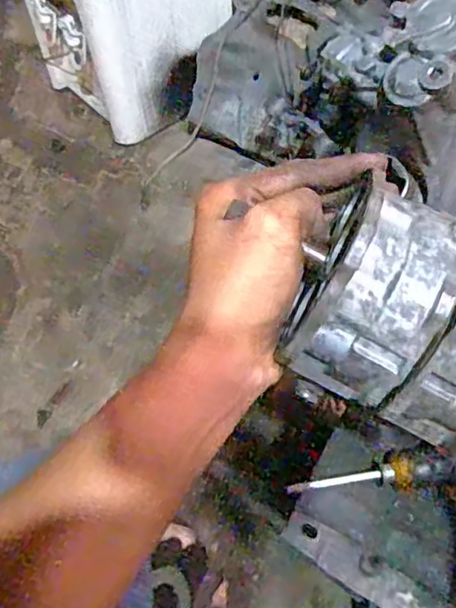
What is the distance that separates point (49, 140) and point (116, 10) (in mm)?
338

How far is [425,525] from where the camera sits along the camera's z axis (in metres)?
0.428

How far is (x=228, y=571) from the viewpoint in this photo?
786mm

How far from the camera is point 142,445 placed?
0.277 m

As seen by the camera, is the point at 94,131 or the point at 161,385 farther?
the point at 94,131

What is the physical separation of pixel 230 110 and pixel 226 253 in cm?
92.2

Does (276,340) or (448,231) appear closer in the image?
(448,231)

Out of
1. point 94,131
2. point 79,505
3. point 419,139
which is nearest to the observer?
point 79,505

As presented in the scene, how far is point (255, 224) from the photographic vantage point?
262mm

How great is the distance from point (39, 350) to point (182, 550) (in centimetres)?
38.4

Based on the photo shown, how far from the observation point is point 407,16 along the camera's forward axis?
67.7cm

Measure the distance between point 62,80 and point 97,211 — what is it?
385mm

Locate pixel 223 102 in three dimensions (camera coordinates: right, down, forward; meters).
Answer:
(-0.010, -0.400, 1.121)

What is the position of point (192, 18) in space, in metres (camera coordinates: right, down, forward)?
(-0.068, -0.542, 1.058)

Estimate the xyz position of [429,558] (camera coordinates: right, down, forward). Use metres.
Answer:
(0.138, 0.172, 0.415)

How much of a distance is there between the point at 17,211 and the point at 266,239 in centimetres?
95.0

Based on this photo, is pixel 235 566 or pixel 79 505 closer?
pixel 79 505

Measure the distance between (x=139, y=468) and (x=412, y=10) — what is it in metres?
0.644

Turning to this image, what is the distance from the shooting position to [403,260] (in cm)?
24.6

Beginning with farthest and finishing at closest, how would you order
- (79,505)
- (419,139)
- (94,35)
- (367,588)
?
1. (94,35)
2. (419,139)
3. (367,588)
4. (79,505)

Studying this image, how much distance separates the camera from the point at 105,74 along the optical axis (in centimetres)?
103.5

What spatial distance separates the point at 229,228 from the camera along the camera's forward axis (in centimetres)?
27.6

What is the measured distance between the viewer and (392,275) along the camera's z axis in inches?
9.67
